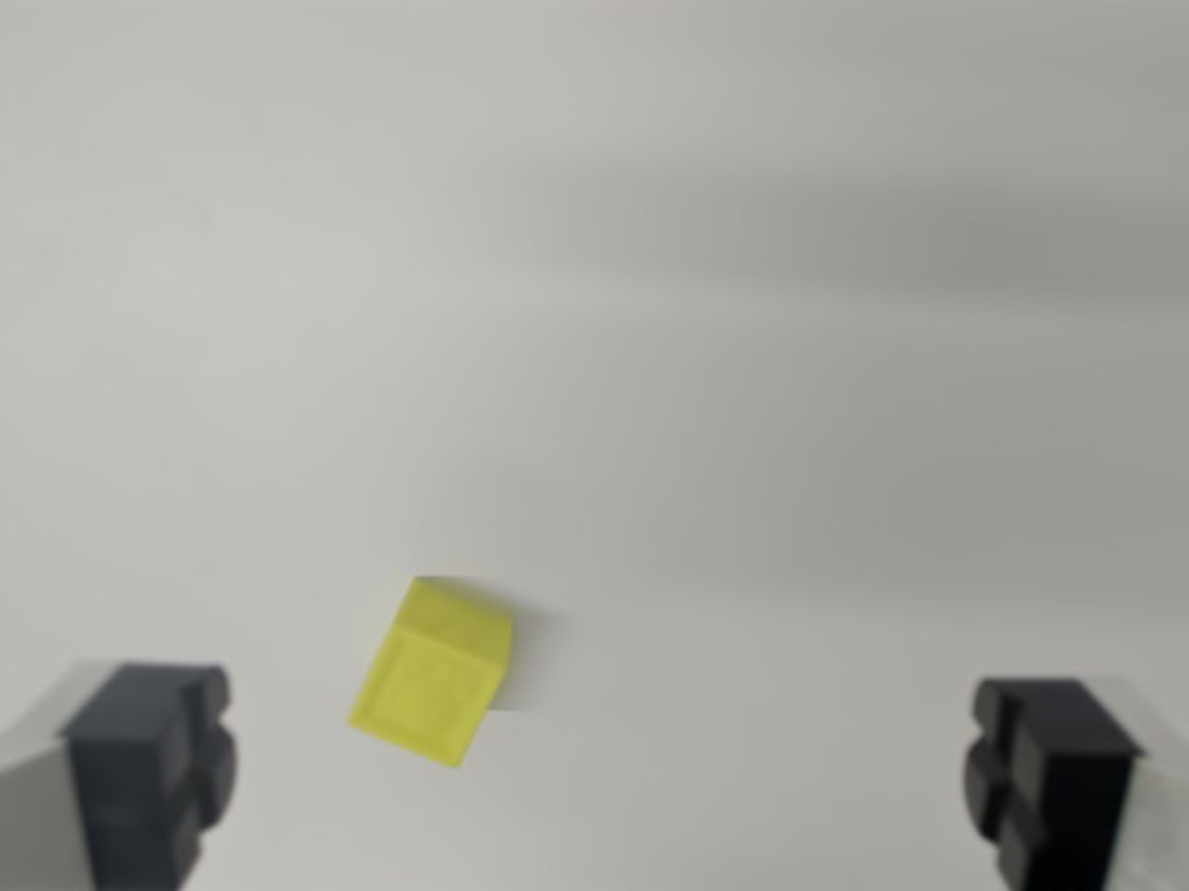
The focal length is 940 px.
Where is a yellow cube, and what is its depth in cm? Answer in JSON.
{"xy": [437, 671], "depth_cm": 41.8}
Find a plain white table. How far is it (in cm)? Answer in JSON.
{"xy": [744, 335], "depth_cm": 43.7}
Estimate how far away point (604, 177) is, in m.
0.42
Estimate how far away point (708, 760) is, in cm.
48.7
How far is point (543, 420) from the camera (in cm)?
44.4
